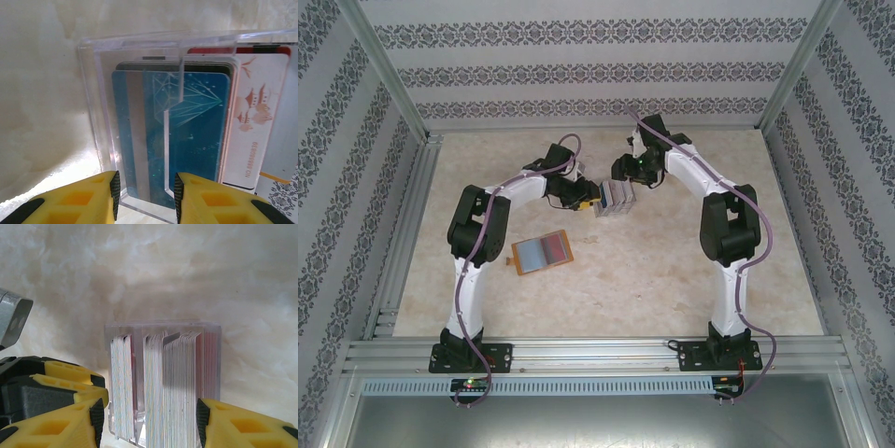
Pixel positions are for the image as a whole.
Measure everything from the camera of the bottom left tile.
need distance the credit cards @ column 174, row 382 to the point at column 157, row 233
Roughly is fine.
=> approx. 15 cm
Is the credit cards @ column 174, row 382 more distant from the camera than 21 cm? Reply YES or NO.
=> NO
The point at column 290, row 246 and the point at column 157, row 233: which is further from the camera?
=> the point at column 157, row 233
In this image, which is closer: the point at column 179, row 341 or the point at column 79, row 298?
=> the point at column 179, row 341
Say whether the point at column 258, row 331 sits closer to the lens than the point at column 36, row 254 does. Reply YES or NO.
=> YES
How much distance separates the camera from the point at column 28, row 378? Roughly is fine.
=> approx. 14 cm
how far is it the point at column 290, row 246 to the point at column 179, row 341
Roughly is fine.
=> approx. 12 cm
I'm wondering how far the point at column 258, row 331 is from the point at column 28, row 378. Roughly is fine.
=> approx. 19 cm
